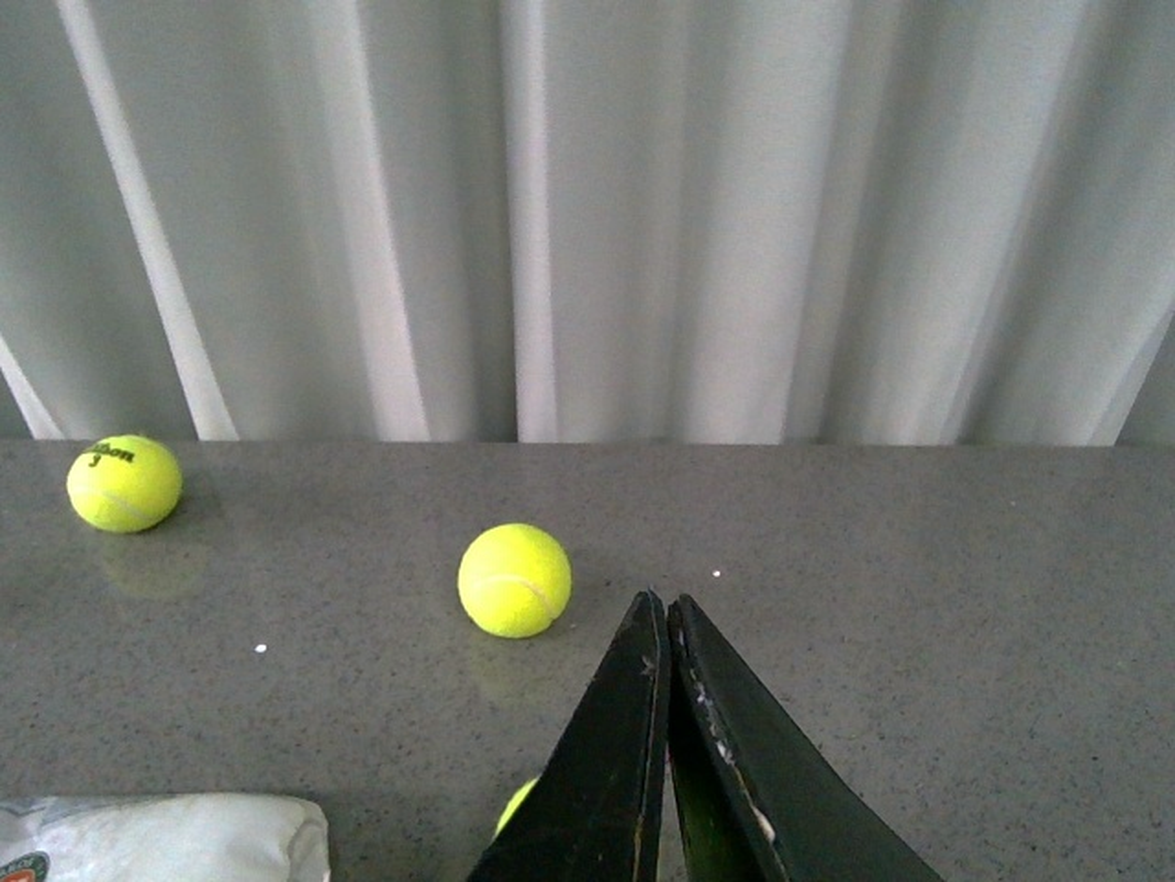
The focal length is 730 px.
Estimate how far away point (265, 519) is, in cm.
54.7
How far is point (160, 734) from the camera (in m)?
0.39
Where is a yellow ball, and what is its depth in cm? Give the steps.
Position in the image: (516, 570)
Edge pixels: (458, 580), (570, 580)
Size in pixels = 570 - 458 = 112 px
Physical size ~ 6.5 cm
Distance from the camera = focal length * physical size / size in pixels = 730 * 6.5 / 112 = 42.4 cm
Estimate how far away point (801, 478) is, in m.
0.60
